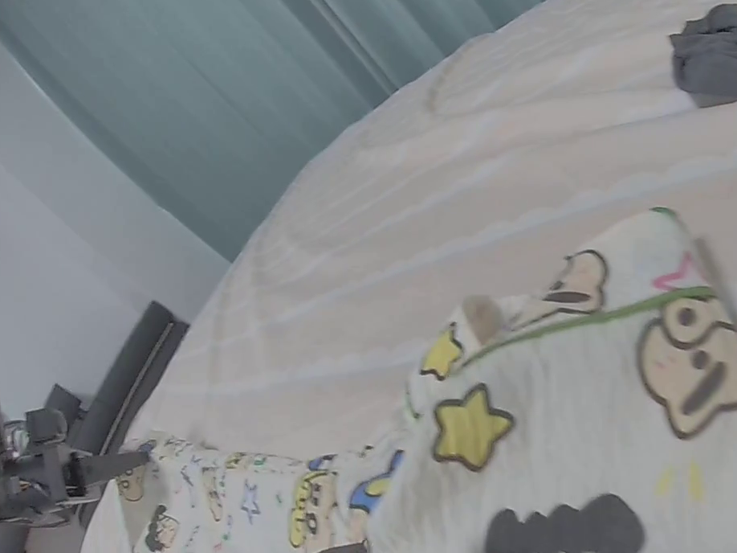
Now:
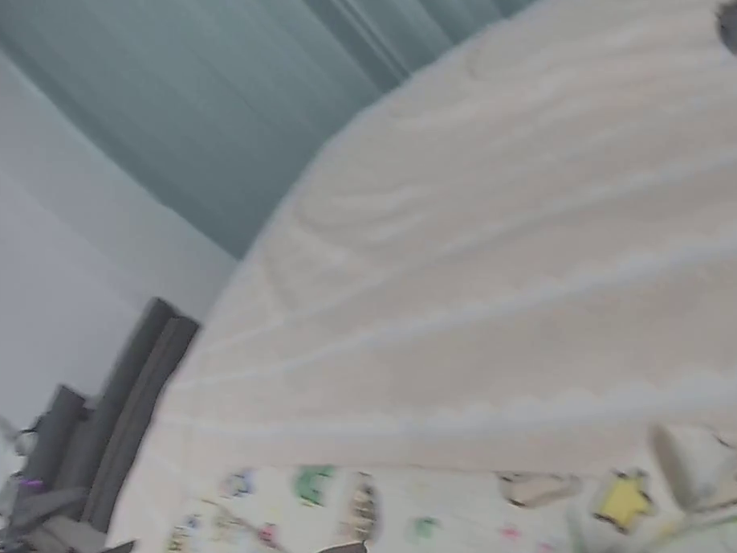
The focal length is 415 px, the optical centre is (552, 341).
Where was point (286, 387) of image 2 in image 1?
[181, 486]
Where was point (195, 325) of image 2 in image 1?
[186, 328]
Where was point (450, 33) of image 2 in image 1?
[443, 47]
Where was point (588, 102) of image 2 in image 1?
[498, 168]
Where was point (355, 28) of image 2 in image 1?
[345, 40]
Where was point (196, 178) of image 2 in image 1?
[194, 186]
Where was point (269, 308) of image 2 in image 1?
[202, 367]
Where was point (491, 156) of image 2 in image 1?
[390, 234]
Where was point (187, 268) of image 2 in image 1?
[185, 274]
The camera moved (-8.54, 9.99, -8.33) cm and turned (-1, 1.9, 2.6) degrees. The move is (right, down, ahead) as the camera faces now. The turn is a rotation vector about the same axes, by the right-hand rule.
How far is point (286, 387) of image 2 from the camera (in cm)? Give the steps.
Match in image 1: (181, 486)
Lens distortion: too large to triangulate
Estimated depth ≈ 36.9 cm
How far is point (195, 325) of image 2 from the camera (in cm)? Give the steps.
Match in image 1: (186, 328)
Lens distortion: too large to triangulate
Estimated depth ≈ 182.0 cm
